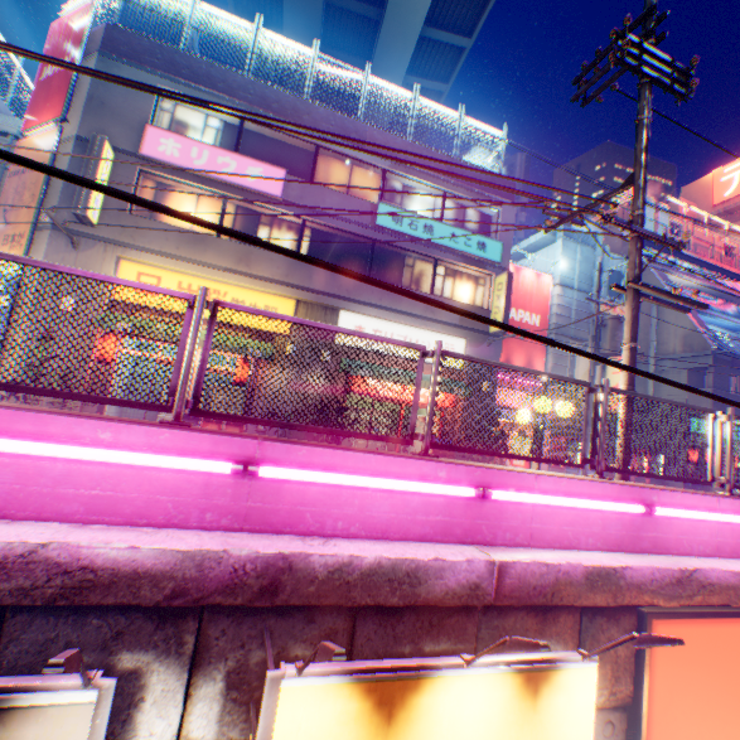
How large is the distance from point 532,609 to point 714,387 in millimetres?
22055

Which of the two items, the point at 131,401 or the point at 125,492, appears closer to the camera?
the point at 125,492

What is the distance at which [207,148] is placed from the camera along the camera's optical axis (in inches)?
542

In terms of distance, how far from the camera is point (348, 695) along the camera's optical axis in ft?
8.75

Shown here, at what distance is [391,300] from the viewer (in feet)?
51.3

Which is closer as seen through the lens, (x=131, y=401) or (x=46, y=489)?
(x=46, y=489)

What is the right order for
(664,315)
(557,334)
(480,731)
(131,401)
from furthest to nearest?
(664,315), (557,334), (131,401), (480,731)

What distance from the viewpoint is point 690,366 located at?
2044 centimetres

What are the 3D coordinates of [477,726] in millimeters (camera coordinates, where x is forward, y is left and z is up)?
(2935, -785, -2608)

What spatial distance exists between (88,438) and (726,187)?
187ft

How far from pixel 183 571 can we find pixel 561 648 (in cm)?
365

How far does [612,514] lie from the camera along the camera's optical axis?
15.6 feet

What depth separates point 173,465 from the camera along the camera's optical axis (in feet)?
10.4

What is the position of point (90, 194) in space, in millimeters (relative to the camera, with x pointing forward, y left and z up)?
(11908, 8167, 5120)

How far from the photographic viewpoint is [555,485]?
4.53 meters

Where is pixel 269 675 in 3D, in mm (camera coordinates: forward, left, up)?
(2550, 635, -1923)

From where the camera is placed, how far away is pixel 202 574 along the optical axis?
2.87 metres

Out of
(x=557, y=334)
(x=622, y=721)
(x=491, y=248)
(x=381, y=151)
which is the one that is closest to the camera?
(x=622, y=721)

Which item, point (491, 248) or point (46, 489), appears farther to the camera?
point (491, 248)

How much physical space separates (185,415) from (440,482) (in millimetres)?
11272

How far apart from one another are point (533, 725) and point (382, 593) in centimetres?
149

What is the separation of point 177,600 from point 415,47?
31.3m

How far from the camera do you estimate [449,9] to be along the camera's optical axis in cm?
2257
